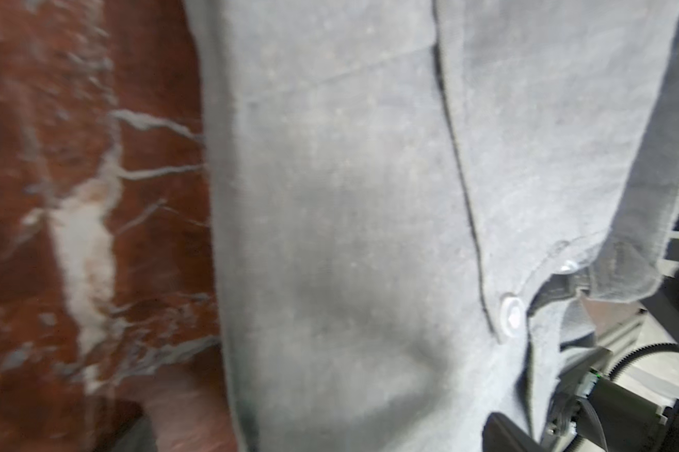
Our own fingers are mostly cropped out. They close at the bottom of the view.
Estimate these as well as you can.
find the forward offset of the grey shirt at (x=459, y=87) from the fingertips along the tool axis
About 2.7 cm.
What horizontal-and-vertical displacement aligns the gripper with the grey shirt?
Correction is 3.5 cm to the right and 8.0 cm up.
